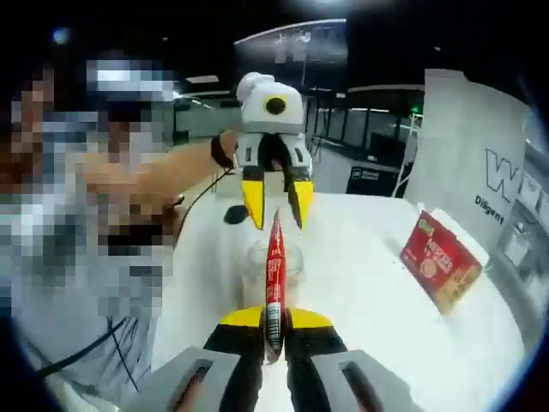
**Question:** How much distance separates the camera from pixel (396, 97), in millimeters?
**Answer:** 2452 millimeters

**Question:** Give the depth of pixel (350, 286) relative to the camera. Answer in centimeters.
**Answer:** 36.8 centimeters

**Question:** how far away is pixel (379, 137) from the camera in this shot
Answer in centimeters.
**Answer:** 323.8 centimeters

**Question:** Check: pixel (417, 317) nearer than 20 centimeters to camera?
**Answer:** no

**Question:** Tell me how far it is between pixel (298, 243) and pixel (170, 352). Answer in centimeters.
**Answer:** 40.3 centimeters

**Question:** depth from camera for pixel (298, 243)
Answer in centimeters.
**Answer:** 48.9 centimeters

